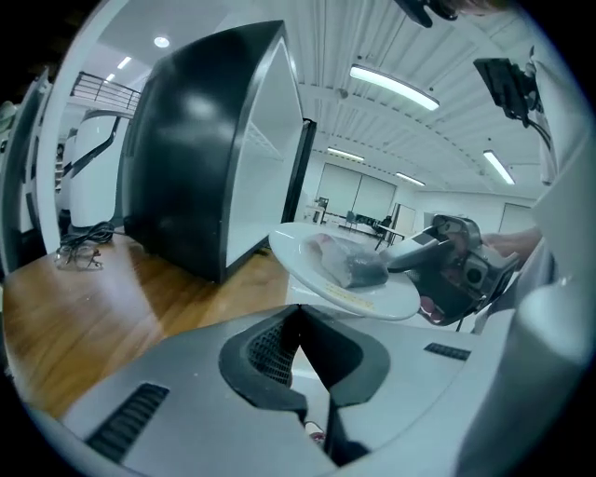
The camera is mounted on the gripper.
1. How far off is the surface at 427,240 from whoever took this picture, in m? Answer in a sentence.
The camera is separated from the surface at 427,240 by 0.129 m.
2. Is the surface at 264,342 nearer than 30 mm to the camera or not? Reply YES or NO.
NO
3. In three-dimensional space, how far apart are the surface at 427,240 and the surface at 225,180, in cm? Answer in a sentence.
The estimated distance from the surface at 225,180 to the surface at 427,240 is 35.8 cm.
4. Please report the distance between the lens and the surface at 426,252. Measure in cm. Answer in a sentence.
From the viewpoint of this photo, the surface at 426,252 is 12.2 cm away.
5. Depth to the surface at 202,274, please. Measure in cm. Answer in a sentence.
From the viewpoint of this photo, the surface at 202,274 is 34.6 cm away.
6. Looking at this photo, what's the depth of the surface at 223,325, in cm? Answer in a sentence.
The surface at 223,325 has a depth from the camera of 7.0 cm.
